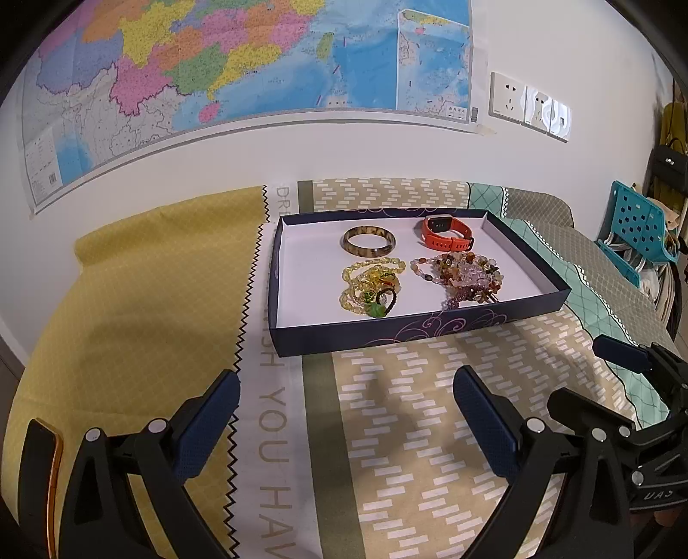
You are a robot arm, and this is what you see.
(1) Please tell me the depth of the surface at column 289, row 412 as seen from the camera. Answer in millimetres.
Solution: roughly 160 mm
(2) How far off is the surface at column 533, row 223 from the surface at column 289, row 412 (millimetres)?
Solution: roughly 479 mm
(3) Which one is deeper in the image, the surface at column 241, row 513 or the surface at column 477, row 281?
Solution: the surface at column 477, row 281
(4) For the log: distance between the surface at column 243, row 495 and the surface at column 360, row 151 (millimetres)?
Solution: roughly 432 mm
